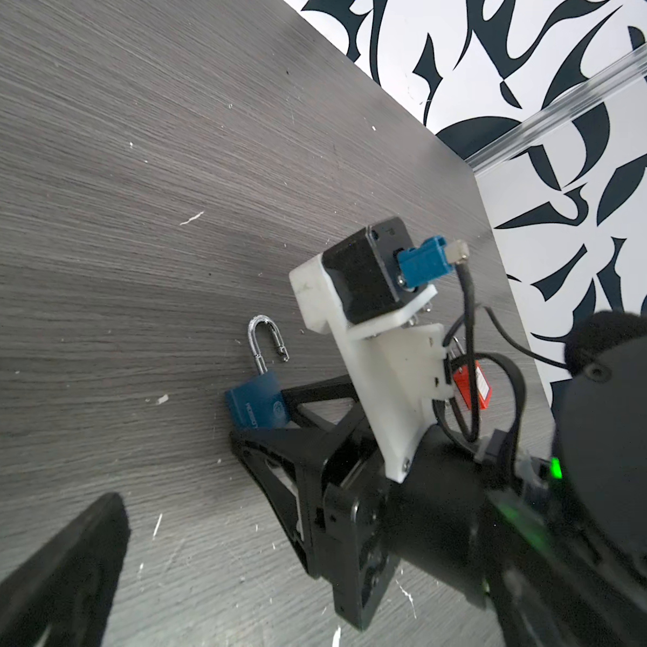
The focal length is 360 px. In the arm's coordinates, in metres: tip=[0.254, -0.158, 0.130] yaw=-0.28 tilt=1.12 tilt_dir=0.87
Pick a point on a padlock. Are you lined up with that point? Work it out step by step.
Padlock: at (254, 406)
Going straight down, the gripper lands at: (132, 519)
Error right in the image ≈ 0.056 m
Error up in the image ≈ 0.057 m
Image right, in the arm's axes = (cos(yaw), sin(yaw)) = (cos(-0.28), sin(-0.28)) = (0.961, -0.276)
Image up, in the arm's axes = (-sin(yaw), cos(yaw)) = (0.276, 0.961)
Move = error right * image right + error up * image up = 0.056 * (0.961, -0.276) + 0.057 * (0.276, 0.961) = (0.070, 0.039) m
Target = tip + move = (0.254, -0.158) + (0.070, 0.039) = (0.324, -0.119) m
Length of the move = sqrt(0.070^2 + 0.039^2) = 0.080 m
Lined up (within 0.02 m)? 0.080 >= 0.02, so no
